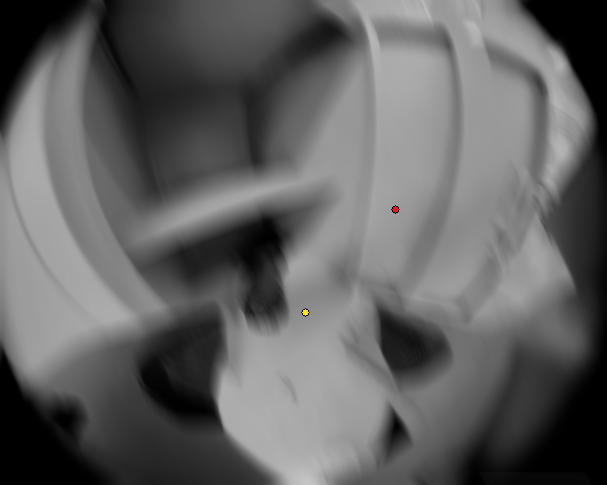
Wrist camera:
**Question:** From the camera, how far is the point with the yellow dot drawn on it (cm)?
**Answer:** About 23.7 cm

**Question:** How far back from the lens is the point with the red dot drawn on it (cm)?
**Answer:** About 17.0 cm

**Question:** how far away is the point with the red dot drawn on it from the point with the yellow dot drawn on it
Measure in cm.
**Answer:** About 21.7 cm

